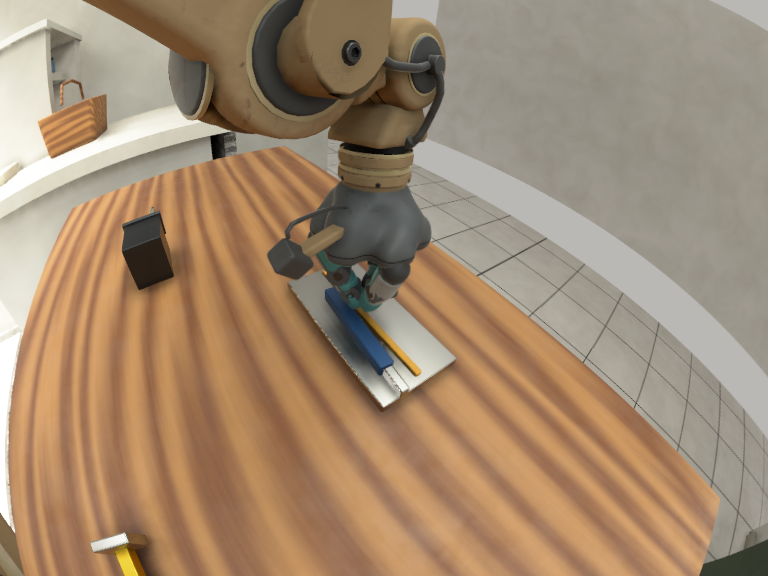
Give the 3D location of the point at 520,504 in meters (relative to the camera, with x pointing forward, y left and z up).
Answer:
(0.199, -0.120, -0.191)

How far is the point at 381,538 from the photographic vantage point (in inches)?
6.94

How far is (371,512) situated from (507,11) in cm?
474.9

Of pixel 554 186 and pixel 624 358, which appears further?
pixel 554 186

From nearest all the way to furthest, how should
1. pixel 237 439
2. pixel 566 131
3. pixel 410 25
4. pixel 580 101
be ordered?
pixel 410 25, pixel 237 439, pixel 580 101, pixel 566 131

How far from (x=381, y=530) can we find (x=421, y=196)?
2.698m

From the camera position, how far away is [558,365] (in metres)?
0.324

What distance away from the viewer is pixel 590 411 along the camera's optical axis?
0.274m

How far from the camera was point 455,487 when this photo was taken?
0.213 metres

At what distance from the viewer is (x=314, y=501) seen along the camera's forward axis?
19.4 cm

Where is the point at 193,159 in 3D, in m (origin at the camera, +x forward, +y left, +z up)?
(0.922, 0.727, 0.490)

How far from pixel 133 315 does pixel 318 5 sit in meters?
0.403

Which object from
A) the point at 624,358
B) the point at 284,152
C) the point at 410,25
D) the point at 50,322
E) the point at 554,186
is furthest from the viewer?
the point at 554,186

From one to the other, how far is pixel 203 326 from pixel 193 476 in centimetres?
17.5

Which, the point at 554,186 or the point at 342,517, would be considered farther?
the point at 554,186

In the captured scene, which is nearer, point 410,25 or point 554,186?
point 410,25

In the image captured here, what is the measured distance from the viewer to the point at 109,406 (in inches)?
8.07

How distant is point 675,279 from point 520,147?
100.83 inches

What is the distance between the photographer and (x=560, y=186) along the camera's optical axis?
317.5 cm

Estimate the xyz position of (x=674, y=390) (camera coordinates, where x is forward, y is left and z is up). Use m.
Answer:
(1.221, -1.871, -0.660)

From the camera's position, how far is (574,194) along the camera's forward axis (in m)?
3.060

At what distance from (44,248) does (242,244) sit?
43.92 inches

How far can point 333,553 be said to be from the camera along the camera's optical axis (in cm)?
16.3
